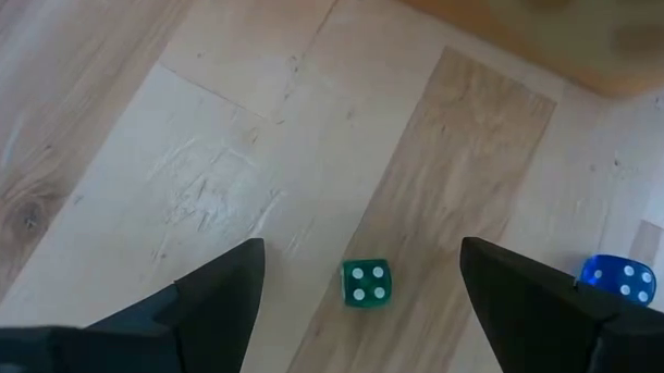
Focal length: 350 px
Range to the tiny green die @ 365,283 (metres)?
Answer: 0.102m
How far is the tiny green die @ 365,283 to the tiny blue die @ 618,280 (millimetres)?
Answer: 79mm
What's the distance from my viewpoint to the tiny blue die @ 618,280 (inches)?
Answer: 4.2in
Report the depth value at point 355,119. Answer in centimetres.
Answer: 12.2cm
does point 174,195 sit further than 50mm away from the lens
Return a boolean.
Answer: true
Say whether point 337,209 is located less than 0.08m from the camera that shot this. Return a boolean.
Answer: false
